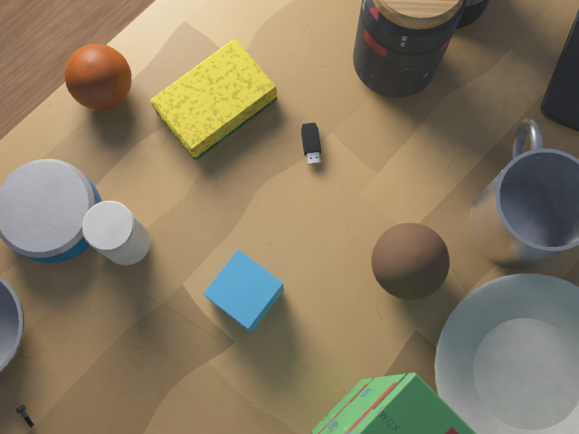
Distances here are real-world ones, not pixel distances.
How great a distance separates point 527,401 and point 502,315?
2.83 inches

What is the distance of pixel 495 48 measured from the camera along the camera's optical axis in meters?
0.662

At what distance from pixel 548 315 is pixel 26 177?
0.449 m

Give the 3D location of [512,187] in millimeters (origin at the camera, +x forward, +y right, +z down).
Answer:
(627, 194, -26)

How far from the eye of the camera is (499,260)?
1.974 ft

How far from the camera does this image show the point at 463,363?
0.589 metres

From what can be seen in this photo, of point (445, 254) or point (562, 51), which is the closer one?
point (445, 254)

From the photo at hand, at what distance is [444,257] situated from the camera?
1.857 feet

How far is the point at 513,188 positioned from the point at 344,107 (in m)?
0.165

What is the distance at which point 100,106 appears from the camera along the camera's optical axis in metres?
0.620

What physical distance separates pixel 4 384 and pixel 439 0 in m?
0.460

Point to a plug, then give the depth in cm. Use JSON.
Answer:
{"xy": [311, 143], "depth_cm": 63.2}

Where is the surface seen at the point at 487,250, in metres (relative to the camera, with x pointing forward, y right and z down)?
(0.603, 0.165, 0.028)

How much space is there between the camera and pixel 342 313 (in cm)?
60.8

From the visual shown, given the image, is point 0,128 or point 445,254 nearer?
point 445,254

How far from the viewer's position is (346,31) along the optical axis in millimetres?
668

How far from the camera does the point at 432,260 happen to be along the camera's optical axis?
0.557 m
